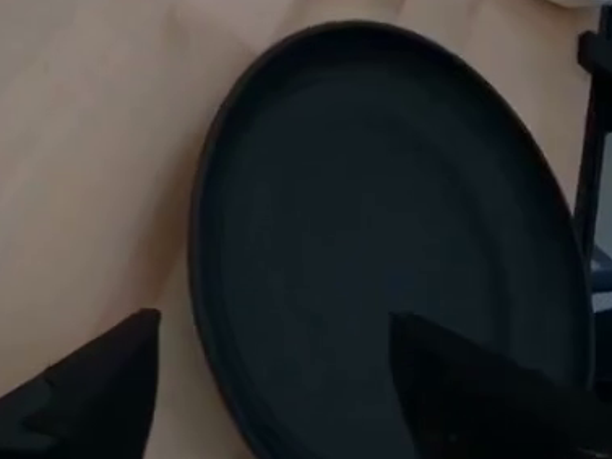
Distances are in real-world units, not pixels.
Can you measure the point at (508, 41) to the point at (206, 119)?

Around 217 mm

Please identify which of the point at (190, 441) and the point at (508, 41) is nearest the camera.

The point at (190, 441)

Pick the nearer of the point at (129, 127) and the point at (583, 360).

The point at (129, 127)

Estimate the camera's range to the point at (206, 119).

Around 198 mm

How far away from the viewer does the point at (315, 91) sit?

Around 219 mm

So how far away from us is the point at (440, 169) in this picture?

Around 258 mm

